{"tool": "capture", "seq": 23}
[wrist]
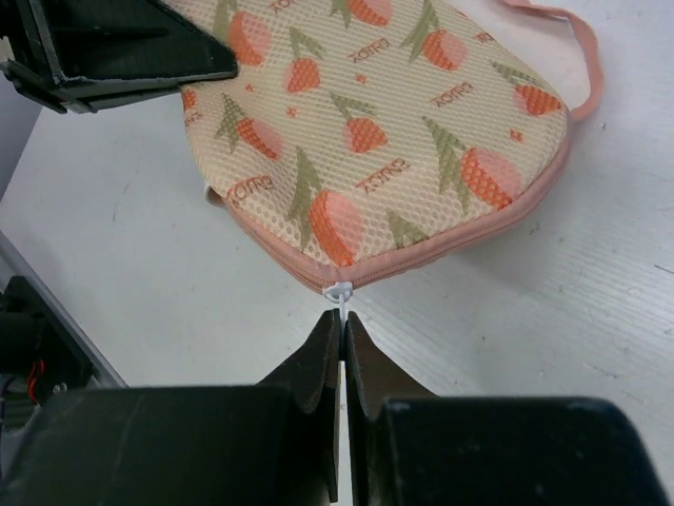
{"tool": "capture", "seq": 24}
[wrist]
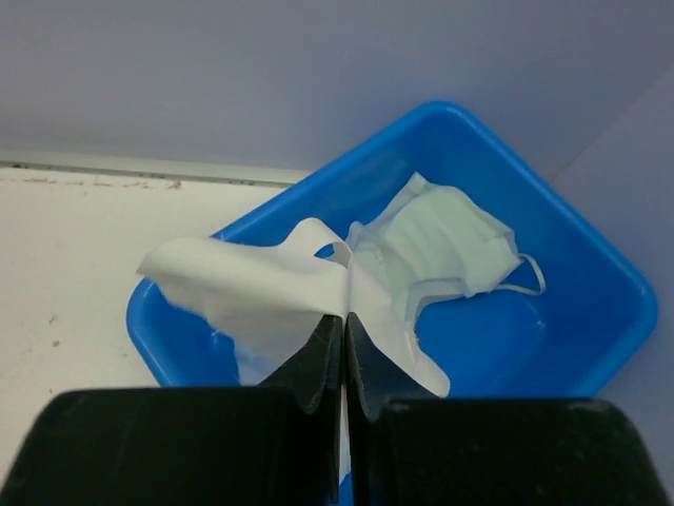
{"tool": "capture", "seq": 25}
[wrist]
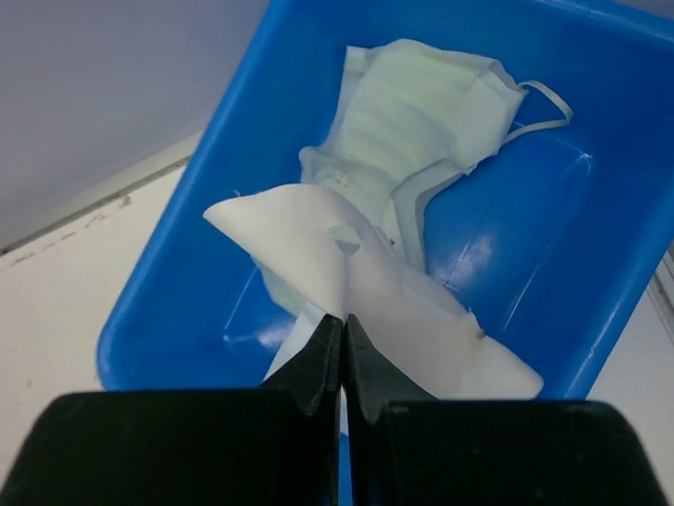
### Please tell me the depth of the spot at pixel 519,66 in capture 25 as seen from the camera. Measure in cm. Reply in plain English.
The spot at pixel 519,66 in capture 25 lies at roughly 32.5 centimetres from the camera.

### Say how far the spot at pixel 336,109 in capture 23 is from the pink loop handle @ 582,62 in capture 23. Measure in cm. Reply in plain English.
The 3D distance between the spot at pixel 336,109 in capture 23 and the pink loop handle @ 582,62 in capture 23 comes to 15.7 centimetres.

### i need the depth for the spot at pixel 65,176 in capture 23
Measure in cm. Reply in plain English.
Relative to the camera, the spot at pixel 65,176 in capture 23 sits at a depth of 49.7 centimetres.

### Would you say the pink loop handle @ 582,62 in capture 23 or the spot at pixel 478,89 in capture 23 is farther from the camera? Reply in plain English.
Between the spot at pixel 478,89 in capture 23 and the pink loop handle @ 582,62 in capture 23, the one that lies farther from the camera is the pink loop handle @ 582,62 in capture 23.

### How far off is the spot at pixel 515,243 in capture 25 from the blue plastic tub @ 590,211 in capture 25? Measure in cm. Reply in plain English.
The distance of the blue plastic tub @ 590,211 in capture 25 from the spot at pixel 515,243 in capture 25 is about 6.4 centimetres.

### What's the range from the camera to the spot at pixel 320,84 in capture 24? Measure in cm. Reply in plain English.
The camera sees the spot at pixel 320,84 in capture 24 at a depth of 42.3 centimetres.

